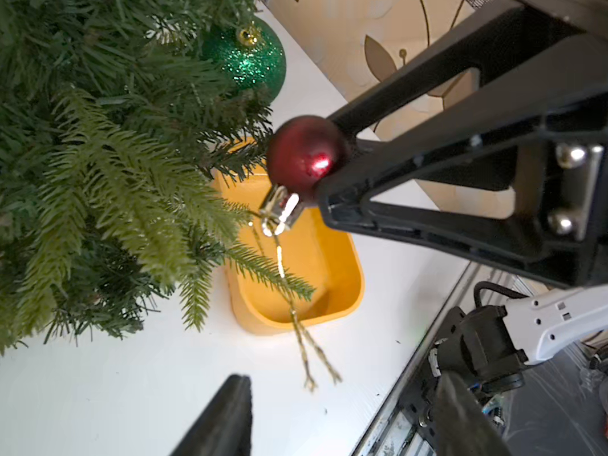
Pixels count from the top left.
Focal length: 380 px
> how far left or right do the fingers have to go to be in line with the dark red ornament
Roughly is fine. Don't use digits.
left: one centimetre
> How should I move, left or right, to get my gripper in line with the glittery green bauble?
left
> Along the approach direction, how far is the glittery green bauble past the fingertips? Roughly is fine. Don't use digits.
fifteen centimetres
> In the eye-in-hand camera, how far vertically is the dark red ornament from the gripper's approach line? Roughly is fine. Don't use digits.
up: four centimetres
> How far forward is the dark red ornament, measured from the fingertips along where the gripper points? Roughly is fine. Don't use digits.
five centimetres
> To line the tool tip up with the glittery green bauble, do you move up or down in the image?
up
